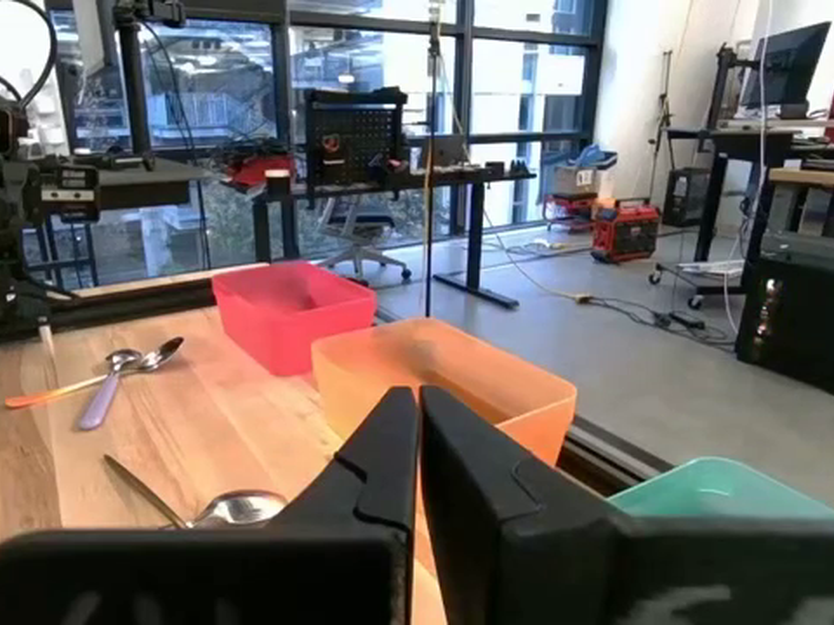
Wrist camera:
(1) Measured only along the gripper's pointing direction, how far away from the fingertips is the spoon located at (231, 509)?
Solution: 8.0 in
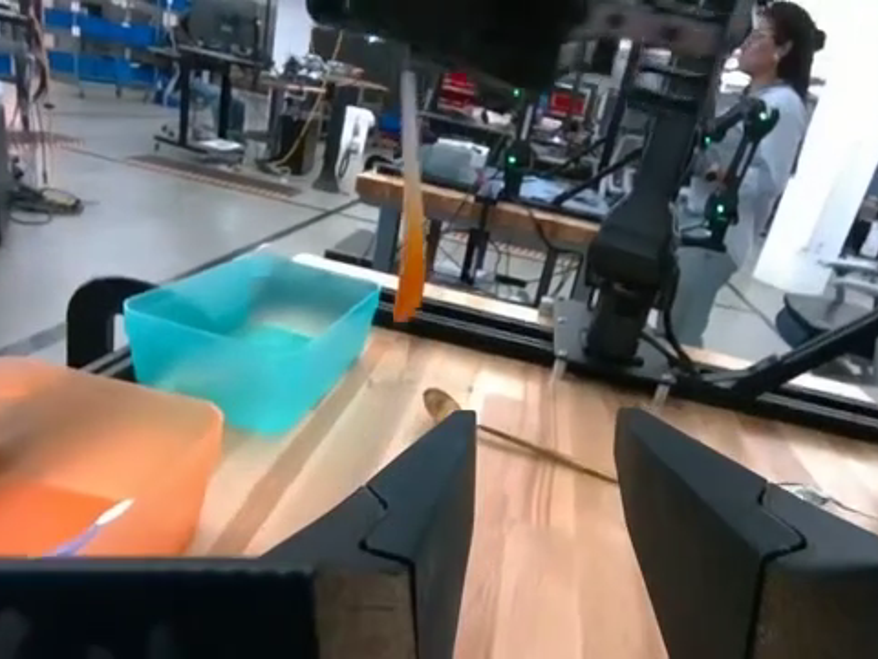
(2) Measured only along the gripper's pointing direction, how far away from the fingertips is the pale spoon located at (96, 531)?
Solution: 2.9 in
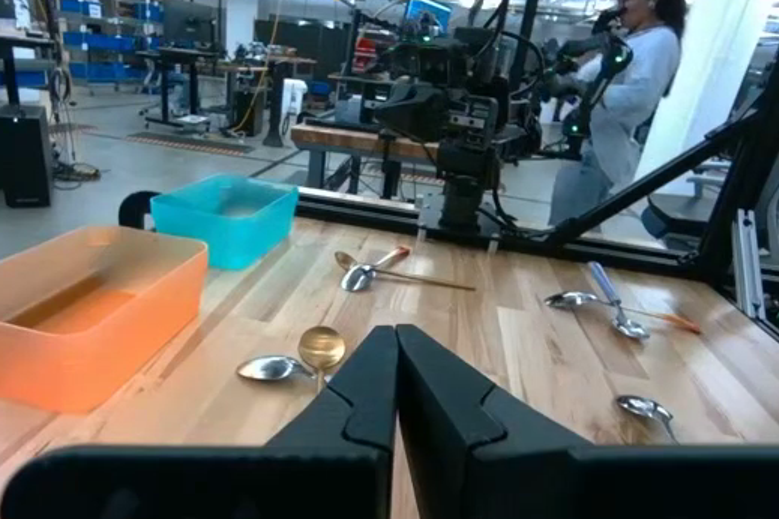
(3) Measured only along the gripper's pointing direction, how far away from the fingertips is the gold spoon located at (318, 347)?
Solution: 10.8 in
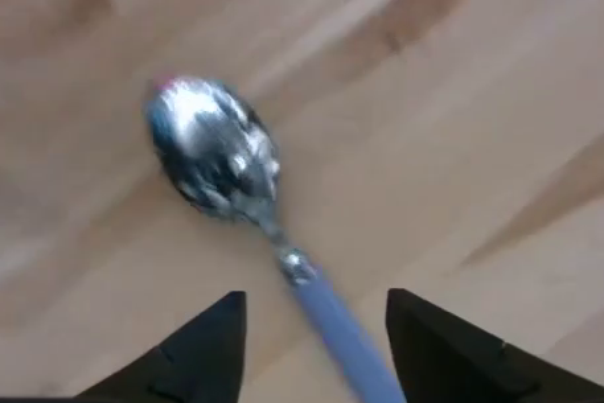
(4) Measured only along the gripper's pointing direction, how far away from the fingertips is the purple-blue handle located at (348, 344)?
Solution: 2.2 in
